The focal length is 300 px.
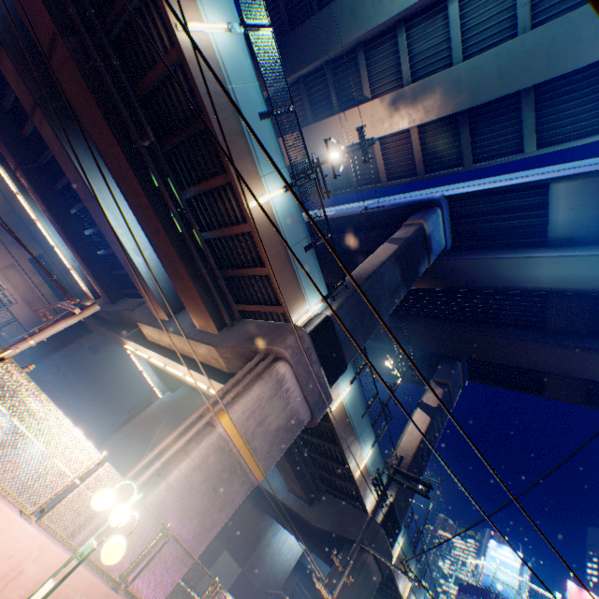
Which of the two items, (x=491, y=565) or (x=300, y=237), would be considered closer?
(x=300, y=237)

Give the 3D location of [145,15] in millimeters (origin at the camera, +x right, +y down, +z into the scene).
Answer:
(-4542, -8380, 8836)

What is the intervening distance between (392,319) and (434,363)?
5.54m

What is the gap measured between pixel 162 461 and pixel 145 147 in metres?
10.7

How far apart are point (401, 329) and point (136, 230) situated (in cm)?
2335

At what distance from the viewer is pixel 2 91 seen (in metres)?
19.5

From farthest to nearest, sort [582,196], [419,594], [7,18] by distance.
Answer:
[419,594], [582,196], [7,18]

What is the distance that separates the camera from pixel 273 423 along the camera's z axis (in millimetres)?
10812

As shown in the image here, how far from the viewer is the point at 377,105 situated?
18.6 meters

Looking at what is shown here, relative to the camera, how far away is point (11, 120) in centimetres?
2019

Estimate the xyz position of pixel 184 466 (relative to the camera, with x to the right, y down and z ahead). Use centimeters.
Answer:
(-328, 478, 857)

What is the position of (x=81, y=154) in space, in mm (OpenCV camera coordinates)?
(-10217, -6790, 14062)

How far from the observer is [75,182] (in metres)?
15.3

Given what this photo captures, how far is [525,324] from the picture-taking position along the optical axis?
22.8m

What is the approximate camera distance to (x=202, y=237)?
41.0ft

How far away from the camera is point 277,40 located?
72.3 feet

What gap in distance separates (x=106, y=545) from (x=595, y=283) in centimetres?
2440

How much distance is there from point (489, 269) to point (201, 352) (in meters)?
19.5

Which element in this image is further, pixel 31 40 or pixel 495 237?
pixel 495 237

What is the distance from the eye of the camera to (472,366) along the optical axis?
27953mm

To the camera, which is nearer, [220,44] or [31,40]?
[220,44]

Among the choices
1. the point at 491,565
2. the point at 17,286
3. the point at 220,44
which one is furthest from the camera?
the point at 17,286

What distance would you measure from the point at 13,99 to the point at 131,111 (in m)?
15.9
